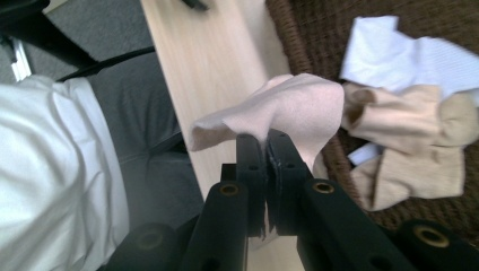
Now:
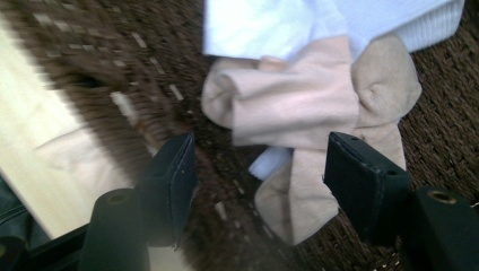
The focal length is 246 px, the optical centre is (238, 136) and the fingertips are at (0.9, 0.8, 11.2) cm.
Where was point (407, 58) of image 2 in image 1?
[476, 108]
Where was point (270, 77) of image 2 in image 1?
[393, 97]
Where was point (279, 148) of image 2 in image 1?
[374, 146]
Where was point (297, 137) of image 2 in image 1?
[392, 139]
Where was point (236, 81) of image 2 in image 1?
[377, 94]
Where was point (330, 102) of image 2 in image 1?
[423, 121]
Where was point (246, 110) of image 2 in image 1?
[373, 112]
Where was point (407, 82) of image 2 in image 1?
[472, 123]
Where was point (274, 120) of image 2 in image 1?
[386, 123]
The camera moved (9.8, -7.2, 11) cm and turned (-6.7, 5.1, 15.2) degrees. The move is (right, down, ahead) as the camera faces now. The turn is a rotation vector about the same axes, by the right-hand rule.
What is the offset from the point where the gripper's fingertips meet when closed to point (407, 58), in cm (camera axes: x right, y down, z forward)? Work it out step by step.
In image 1: (476, 108)
Lens distortion: small
Without the rotation = (476, 108) rotated by (6.7, -5.1, -15.2) degrees = (426, 25)
Shift in y = 25 − 58 = -33 px
Pixels from centre = 25 − 136 = -111 px
Depth = (focal length × move down − pixels from centre × move ahead) / shift = (246 × (-7.2) − (-111) × 11) / (-33) = (-1771.2 − (-1221)) / (-33) = -550.2 / (-33) = 16.7 cm
Right of the camera ≈ 11.6 cm
Down from the camera ≈ -5.4 cm
Offset = (right, down, depth) − fingertips = (11.6, -5.4, 16.7) − (0.9, 0.8, 11.2) = (10.7, -6.2, 5.5) cm
Would closing now pinch that exact spot? no
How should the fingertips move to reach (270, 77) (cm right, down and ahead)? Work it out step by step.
In image 1: (393, 97)
Lens distortion: small
Without the rotation = (393, 97) rotated by (6.7, -5.1, -15.2) degrees = (350, 33)
Shift in x = 350 − 270 = 80 px
Pixels from centre = 350 − 238 = 112 px
Depth = (focal length × move right − pixels from centre × move ahead) / shift = (246 × 9.8 − 112 × 11) / 80 = (2410.8 − 1232) / 80 = 1178.8 / 80 = 14.7 cm
Right of the camera = (x − centre x) × depth / focal length = (270 − 238) × 14.7 / 246 = 1.9 cm
Down from the camera = (y − centre y) × depth / focal length = (77 − 136) × 14.7 / 246 = -3.5 cm
Offset = (right, down, depth) − fingertips = (1.9, -3.5, 14.7) − (0.9, 0.8, 11.2) = (1.0, -4.3, 3.5) cm
Would closing now pinch that exact spot? no
